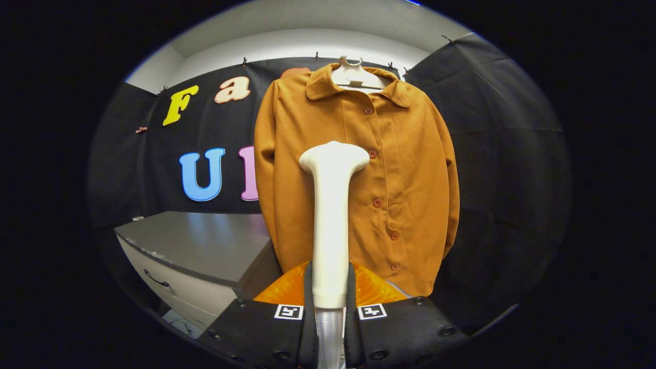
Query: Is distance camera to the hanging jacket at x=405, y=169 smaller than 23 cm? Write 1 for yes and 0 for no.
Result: 0
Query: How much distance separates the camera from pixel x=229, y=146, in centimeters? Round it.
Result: ~77 cm
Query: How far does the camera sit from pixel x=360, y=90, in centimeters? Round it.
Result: ~31 cm
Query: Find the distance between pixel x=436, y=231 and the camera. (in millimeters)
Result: ~324 mm
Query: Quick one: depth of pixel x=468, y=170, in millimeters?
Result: ~575 mm
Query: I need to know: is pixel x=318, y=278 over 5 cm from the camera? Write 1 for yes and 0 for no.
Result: 1
